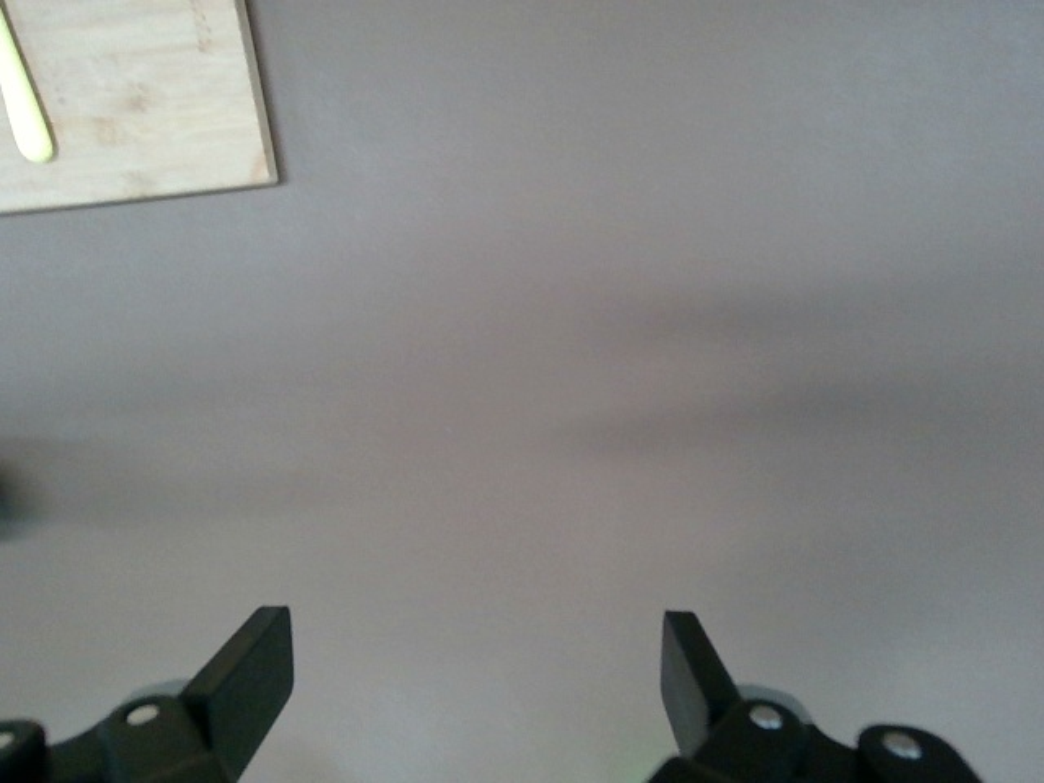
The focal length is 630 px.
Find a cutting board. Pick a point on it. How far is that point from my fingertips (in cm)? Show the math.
Where the fingertips would meet: at (484, 623), depth: about 16.4 cm
Cutting board: at (147, 82), depth: about 43.7 cm
Ahead = object depth - fingertip depth = 43.7 - 16.4 = 27.3 cm
Right of the fingertips: about -25.4 cm
Down from the fingertips: about -27.8 cm
Distance = sqrt(ahead^2 + right^2 + down^2) = sqrt(27.3^2 + (-25.4)^2 + (-27.8)^2) = 46.5 cm
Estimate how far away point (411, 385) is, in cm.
50.4
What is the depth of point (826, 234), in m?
0.464
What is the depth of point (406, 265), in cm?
47.8
